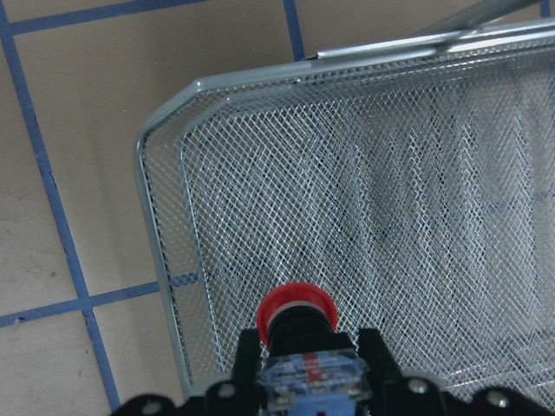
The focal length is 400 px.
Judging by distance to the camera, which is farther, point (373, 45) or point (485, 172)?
point (485, 172)

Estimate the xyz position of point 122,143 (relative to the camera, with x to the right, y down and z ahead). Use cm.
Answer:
(-13.7, -5.3, 34.5)

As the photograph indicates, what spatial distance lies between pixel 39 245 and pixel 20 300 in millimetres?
53

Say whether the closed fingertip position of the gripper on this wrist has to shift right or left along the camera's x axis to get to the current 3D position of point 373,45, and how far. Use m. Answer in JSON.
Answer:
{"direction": "right", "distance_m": 0.030}

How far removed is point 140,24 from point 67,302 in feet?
0.82

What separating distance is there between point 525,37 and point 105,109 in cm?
30.5

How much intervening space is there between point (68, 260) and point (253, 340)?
0.27 m

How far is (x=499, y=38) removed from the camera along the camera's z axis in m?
0.19

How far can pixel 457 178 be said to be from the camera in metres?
0.34

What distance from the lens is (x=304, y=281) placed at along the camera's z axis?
34.6 centimetres

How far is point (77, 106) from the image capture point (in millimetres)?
336

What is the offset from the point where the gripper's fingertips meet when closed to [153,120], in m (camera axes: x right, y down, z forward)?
(-0.072, -0.100, 0.030)

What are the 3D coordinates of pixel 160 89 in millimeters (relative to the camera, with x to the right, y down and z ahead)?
(-104, -99, 342)

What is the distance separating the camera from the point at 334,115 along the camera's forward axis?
0.34m

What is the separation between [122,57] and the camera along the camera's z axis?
0.34 m

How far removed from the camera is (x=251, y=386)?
11.6 cm

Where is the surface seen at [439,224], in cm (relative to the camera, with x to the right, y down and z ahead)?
(13.4, 1.7, 34.4)

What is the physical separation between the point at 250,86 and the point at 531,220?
0.29m

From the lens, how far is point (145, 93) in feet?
1.12

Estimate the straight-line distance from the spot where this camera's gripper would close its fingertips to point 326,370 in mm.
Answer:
25

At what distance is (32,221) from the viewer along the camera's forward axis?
13.55 inches

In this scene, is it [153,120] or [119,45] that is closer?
[153,120]

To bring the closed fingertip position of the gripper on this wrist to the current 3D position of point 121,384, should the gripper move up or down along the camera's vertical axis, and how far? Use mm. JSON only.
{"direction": "down", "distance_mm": 107}

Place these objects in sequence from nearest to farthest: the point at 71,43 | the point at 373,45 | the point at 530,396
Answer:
the point at 373,45
the point at 71,43
the point at 530,396

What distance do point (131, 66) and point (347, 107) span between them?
0.609ft

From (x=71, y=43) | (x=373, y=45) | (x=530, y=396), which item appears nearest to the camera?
(x=373, y=45)

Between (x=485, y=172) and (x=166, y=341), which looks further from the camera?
(x=166, y=341)
